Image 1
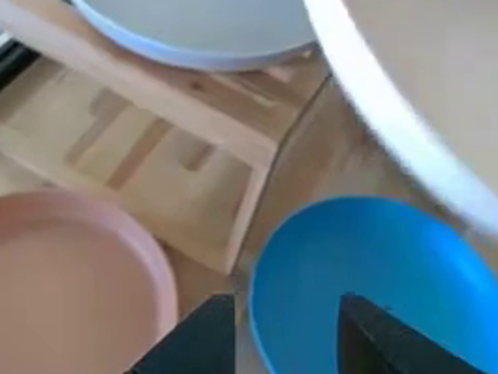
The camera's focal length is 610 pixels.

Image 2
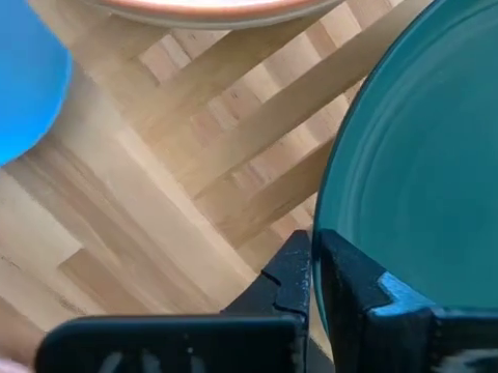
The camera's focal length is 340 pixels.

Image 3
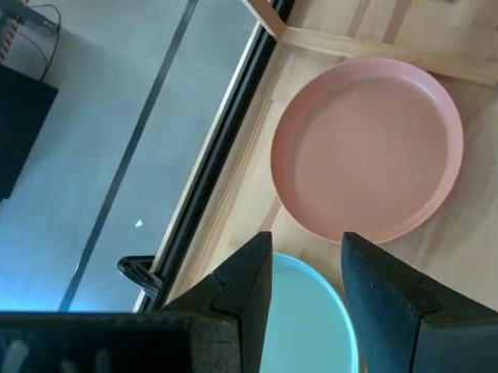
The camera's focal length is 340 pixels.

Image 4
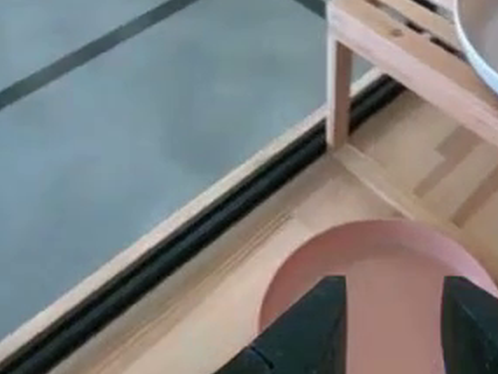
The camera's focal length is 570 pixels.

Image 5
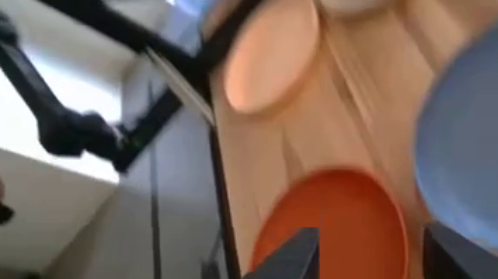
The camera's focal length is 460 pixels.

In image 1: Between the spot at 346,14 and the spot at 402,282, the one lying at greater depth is the spot at 402,282.
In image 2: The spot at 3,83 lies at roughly twenty-eight centimetres from the camera.
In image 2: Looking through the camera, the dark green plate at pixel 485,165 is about thirteen centimetres away.
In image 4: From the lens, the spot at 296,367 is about seven centimetres away.
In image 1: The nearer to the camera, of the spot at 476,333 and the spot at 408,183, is the spot at 476,333.
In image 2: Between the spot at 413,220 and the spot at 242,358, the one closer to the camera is the spot at 242,358.
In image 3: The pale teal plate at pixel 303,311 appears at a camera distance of thirty-three centimetres.
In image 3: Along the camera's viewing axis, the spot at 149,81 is one hundred ninety-three centimetres out.
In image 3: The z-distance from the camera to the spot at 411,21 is thirty-three centimetres.
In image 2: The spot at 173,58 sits twelve centimetres from the camera.
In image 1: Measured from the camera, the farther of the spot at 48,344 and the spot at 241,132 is the spot at 48,344.
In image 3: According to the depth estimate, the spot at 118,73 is two hundred eleven centimetres from the camera.
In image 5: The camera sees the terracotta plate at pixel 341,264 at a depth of forty-two centimetres.
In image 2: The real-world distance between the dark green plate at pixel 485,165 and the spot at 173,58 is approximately thirteen centimetres.
